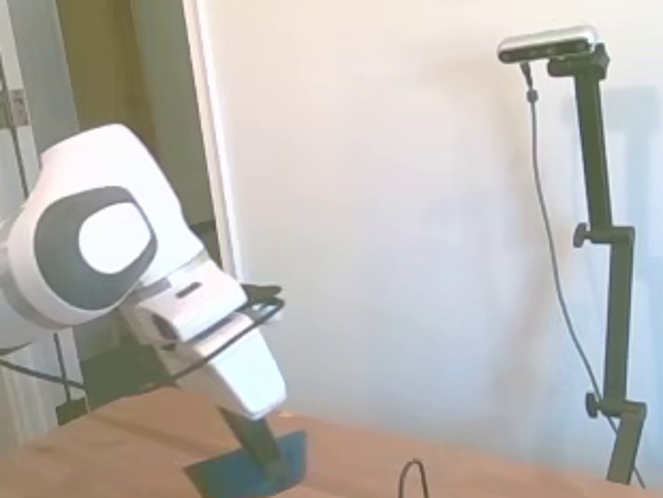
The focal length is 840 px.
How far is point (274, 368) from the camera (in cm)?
64.9
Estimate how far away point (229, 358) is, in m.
0.637
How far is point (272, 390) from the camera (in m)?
0.647
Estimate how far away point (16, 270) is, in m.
0.589
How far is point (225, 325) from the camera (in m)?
0.650
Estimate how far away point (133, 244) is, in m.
0.617
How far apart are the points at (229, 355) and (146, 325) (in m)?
0.084
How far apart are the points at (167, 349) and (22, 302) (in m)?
0.147
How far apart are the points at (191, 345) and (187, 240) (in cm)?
9.3
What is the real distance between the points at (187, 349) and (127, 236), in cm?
10.5
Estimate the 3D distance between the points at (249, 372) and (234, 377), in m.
0.012
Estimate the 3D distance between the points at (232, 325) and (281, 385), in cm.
6.0
